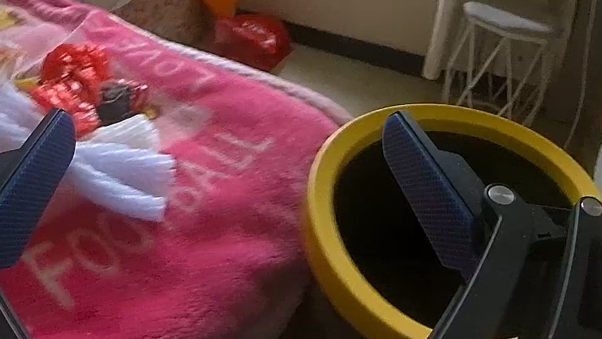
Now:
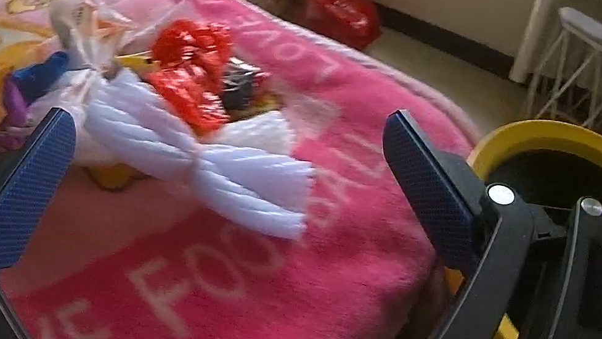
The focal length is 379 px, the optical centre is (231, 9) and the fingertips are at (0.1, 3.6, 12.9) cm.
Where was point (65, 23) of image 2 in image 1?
out of view
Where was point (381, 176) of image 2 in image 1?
[247, 168]
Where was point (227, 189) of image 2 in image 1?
[94, 177]
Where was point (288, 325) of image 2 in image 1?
[160, 297]
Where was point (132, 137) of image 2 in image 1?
[12, 135]
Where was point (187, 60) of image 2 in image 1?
[66, 77]
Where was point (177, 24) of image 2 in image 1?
[60, 47]
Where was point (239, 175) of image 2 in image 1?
[105, 166]
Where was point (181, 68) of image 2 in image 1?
[60, 84]
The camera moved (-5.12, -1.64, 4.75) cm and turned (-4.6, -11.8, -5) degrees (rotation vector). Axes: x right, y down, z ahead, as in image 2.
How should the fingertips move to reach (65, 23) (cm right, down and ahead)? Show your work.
Match in image 1: out of view, so can't triangulate
Estimated depth ≈ 31.3 cm
Right of the camera ≈ -14.7 cm
Down from the camera ≈ 1.3 cm
Offset = (right, down, depth) - fingertips = (-14.7, 1.3, 31.3) - (0.1, 3.6, 12.9) = (-14.8, -2.3, 18.4) cm
If I closed now, would that point be between the fingertips? no
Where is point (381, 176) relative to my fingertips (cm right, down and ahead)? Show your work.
Match in image 1: (247, 168)
Lens distortion: too large to triangulate
Estimated depth ≈ 25.9 cm
Right of the camera ≈ 11.7 cm
Down from the camera ≈ 13.1 cm
Offset = (right, down, depth) - fingertips = (11.7, 13.1, 25.9) - (0.1, 3.6, 12.9) = (11.6, 9.5, 13.0) cm
If I closed now, would that point be between the fingertips? no
